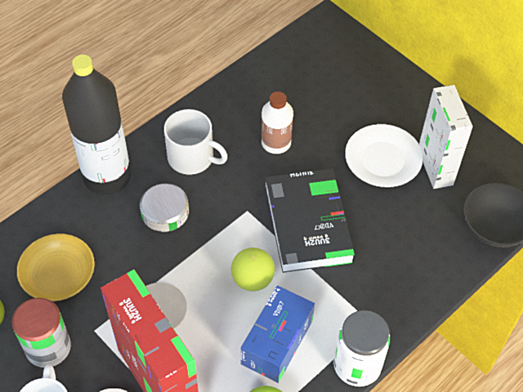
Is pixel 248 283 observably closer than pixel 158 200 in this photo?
Yes

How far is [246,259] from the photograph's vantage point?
1549 millimetres

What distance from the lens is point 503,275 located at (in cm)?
209.1

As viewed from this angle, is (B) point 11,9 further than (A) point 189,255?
Yes

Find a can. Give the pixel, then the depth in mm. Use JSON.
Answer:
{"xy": [42, 331], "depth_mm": 1426}

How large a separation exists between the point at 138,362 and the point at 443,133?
0.650m

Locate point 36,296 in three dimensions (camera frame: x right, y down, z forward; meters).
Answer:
(-0.374, 0.168, 1.551)

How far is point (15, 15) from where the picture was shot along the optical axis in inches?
122.89

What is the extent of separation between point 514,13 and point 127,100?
5.201 feet

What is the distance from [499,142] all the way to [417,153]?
0.167 m

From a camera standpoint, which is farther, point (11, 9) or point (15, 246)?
point (11, 9)

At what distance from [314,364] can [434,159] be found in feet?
1.435

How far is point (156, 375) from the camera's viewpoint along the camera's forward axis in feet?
4.172

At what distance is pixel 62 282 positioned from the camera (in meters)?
1.592

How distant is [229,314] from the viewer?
1.567 metres

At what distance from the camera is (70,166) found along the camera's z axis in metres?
2.785

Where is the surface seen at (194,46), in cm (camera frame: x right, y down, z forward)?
(-22.1, -49.1, 305.5)

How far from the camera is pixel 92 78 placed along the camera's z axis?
1479 mm

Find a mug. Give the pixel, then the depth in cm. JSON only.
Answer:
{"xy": [188, 134], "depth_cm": 175.7}
